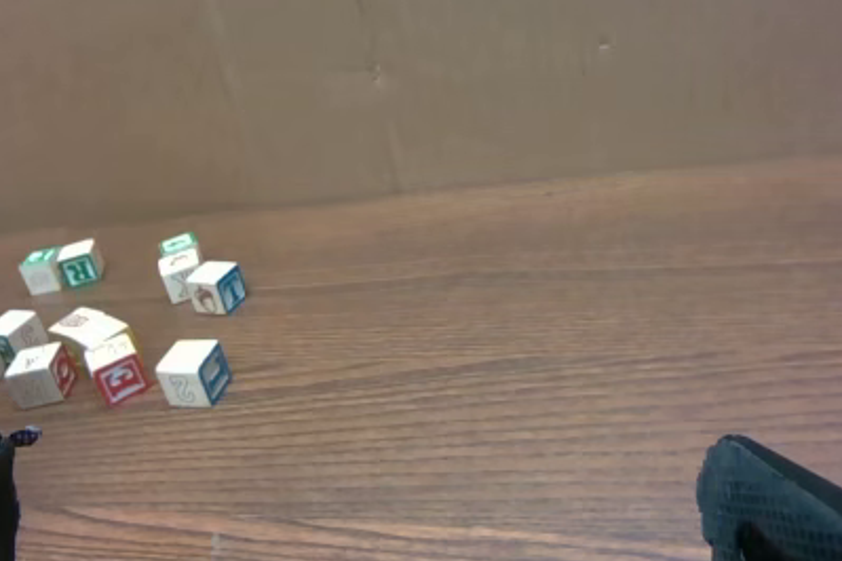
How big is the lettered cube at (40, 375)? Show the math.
Physical size: about 4.0 cm
Opposite edges: (34, 346), (47, 404)
Apparent size = sqrt((47 - 34)^2 + (404 - 346)^2) = 59 px
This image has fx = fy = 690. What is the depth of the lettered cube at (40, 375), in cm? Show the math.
Distance from the camera = focal length * physical size / apparent size = 690 * 4.0 / 59 = 46.8 cm
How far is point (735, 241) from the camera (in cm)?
46.2
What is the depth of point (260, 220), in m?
0.674
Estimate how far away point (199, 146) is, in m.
0.695
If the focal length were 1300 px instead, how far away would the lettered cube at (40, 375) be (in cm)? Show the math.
Distance from the camera = focal length * physical size / apparent size = 1300 * 4.0 / 59 = 88.1 cm
